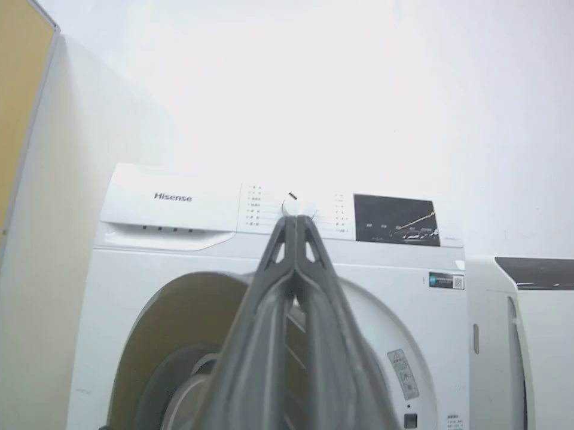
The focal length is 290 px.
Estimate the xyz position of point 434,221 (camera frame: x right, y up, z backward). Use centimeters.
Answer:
(25.7, -1.3, -50.0)

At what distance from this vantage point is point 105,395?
396mm

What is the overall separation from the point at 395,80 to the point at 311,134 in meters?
0.345

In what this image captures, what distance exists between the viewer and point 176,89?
89.9cm

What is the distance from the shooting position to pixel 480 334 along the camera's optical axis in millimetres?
758

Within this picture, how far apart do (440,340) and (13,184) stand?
1135 millimetres

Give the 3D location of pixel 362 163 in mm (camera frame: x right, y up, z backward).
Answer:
(232, 160, -895)

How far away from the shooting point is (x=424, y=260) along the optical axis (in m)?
0.484

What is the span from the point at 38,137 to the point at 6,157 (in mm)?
109

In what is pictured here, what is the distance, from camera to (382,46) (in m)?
0.950

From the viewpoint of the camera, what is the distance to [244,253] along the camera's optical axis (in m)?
0.445

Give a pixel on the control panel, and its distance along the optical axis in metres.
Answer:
(339,218), 0.477 metres

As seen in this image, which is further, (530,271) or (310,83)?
(310,83)

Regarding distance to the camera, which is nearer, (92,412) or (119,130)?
(92,412)

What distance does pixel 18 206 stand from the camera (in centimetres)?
84.7

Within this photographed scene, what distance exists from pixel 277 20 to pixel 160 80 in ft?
1.412

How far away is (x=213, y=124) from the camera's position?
890 millimetres

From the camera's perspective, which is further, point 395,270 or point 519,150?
point 519,150
